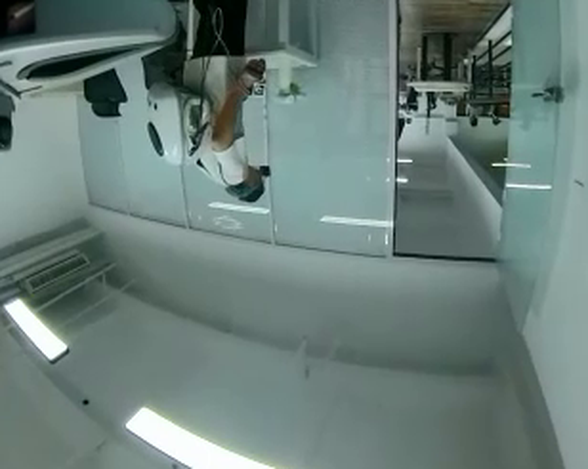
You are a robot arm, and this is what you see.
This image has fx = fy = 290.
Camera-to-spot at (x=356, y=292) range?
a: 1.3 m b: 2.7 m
b
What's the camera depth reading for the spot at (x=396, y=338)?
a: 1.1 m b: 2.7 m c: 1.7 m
b
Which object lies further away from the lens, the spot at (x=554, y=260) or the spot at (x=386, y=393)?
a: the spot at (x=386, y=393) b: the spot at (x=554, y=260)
a
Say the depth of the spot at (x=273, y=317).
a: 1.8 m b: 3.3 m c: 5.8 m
b
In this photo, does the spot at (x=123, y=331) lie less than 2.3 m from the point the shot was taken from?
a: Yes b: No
b
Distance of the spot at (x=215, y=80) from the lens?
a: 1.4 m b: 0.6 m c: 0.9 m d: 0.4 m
a
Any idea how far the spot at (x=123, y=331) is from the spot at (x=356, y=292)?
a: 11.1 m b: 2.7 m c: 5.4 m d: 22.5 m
b
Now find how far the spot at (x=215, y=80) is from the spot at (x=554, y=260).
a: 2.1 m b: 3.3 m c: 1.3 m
a
